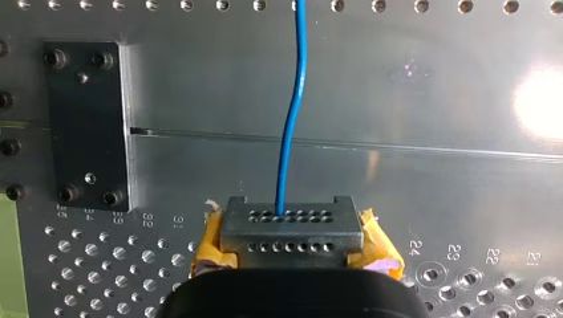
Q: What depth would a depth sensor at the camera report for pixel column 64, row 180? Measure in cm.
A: 24.9 cm, roughly.
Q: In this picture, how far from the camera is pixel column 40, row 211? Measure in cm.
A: About 26.2 cm from the camera.
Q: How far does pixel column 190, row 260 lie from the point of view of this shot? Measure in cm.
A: Roughly 25.0 cm from the viewpoint.
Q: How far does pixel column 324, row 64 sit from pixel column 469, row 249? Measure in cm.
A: Roughly 12.6 cm.
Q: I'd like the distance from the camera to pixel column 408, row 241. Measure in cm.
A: 22.1 cm, roughly.
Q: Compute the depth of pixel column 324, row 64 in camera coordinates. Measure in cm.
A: 20.7 cm from the camera.
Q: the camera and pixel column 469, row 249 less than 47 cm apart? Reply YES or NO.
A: YES.
